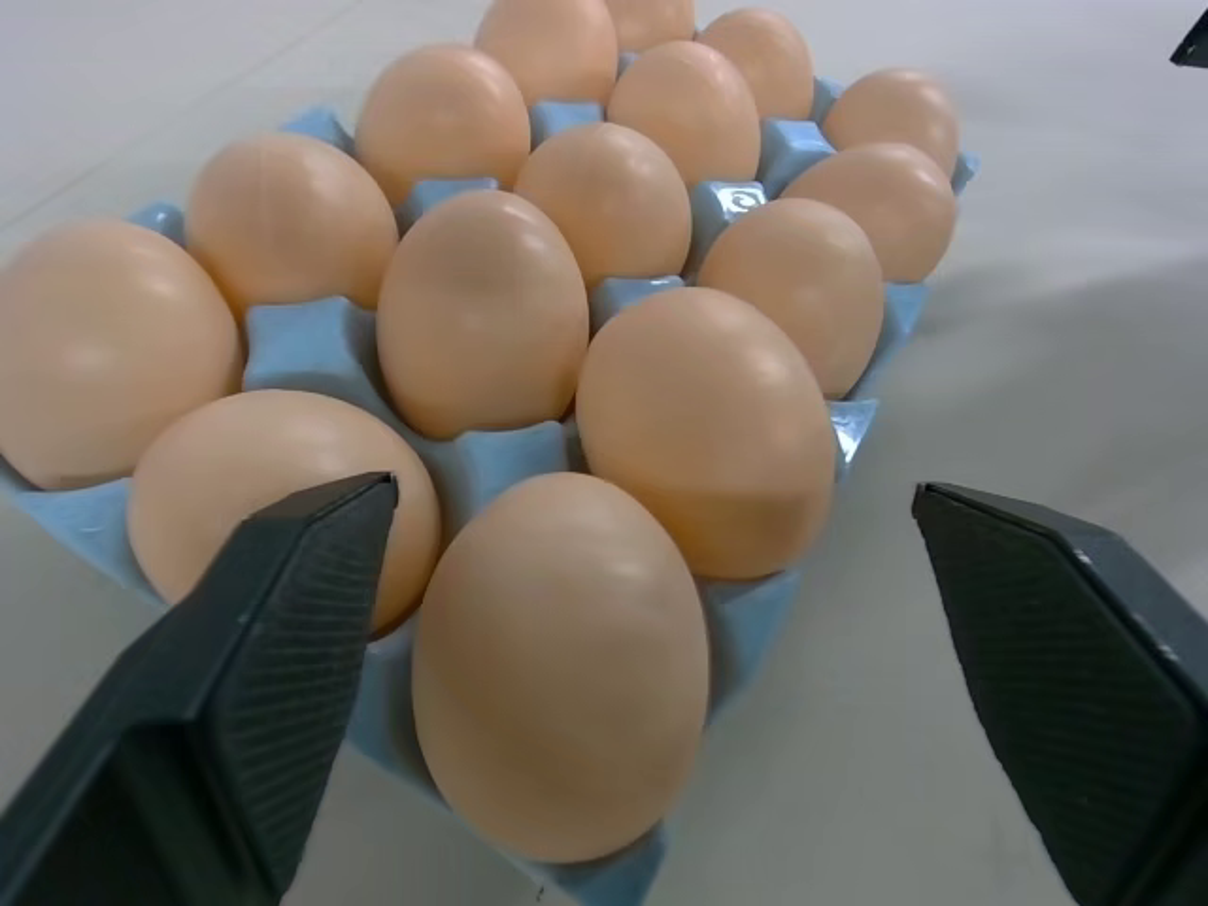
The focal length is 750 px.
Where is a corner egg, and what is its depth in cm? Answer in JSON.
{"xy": [557, 661], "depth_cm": 8.7}
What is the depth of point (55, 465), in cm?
12.6
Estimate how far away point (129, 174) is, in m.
0.232
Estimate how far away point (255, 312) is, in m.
0.149
